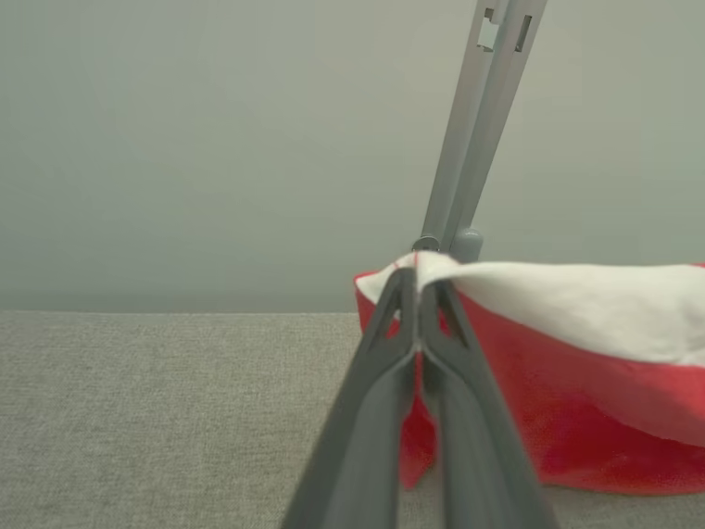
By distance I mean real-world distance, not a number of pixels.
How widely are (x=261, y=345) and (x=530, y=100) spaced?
0.397 metres

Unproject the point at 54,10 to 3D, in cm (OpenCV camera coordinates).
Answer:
(-24.3, -20.8, 38.5)

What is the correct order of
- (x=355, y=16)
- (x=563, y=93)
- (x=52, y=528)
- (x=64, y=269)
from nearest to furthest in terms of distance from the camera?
(x=52, y=528) < (x=355, y=16) < (x=563, y=93) < (x=64, y=269)

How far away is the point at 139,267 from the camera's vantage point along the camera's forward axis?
0.561 meters

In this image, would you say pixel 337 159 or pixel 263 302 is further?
pixel 263 302

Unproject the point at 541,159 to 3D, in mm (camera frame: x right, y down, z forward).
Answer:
(227, -126, 520)

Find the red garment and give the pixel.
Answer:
[646,411]

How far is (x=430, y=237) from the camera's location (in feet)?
1.868

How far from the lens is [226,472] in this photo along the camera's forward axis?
0.615 ft

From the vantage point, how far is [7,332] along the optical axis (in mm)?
238

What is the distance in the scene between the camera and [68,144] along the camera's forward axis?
459 mm

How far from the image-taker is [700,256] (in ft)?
2.106

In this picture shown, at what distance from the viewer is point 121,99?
43.6 centimetres

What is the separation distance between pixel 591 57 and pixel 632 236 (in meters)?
0.286

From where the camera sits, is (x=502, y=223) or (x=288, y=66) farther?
(x=502, y=223)

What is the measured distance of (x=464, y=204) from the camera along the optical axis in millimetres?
553

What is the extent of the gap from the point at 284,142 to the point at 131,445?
1.130 feet

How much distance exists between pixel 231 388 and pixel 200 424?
2.2 cm
